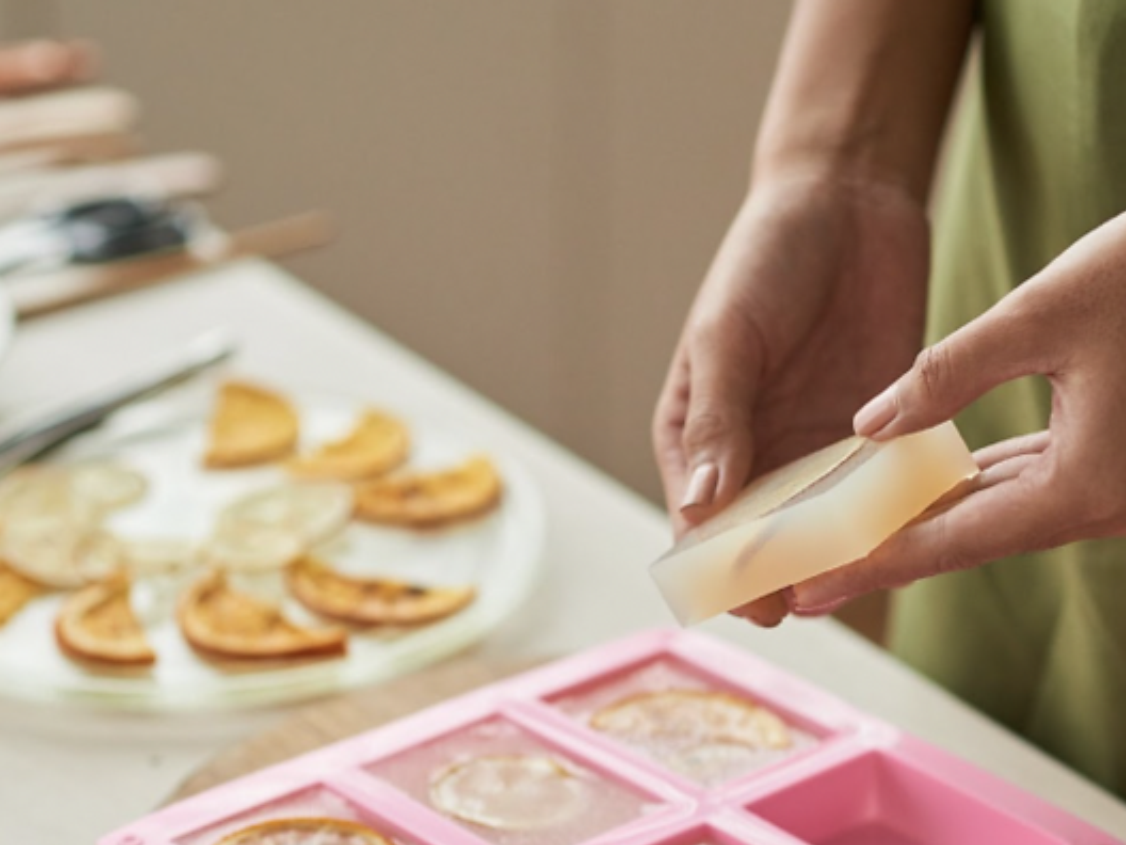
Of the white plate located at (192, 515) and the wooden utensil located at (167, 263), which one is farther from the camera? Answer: the wooden utensil
